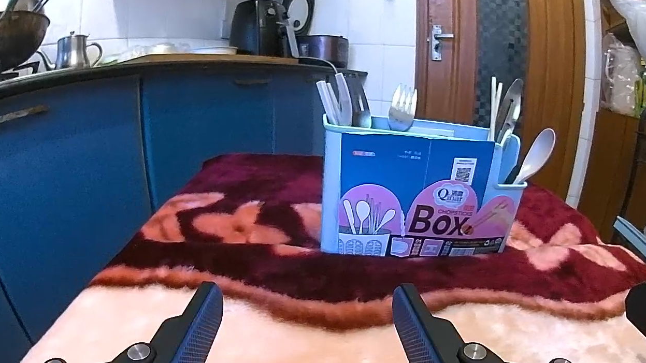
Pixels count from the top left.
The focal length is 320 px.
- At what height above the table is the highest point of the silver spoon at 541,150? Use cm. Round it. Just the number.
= 11
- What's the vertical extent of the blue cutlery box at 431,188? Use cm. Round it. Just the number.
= 10
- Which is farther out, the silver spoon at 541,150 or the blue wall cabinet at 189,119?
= blue wall cabinet
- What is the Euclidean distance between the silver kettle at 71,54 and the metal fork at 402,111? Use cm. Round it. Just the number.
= 95
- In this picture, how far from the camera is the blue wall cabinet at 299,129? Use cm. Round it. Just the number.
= 114
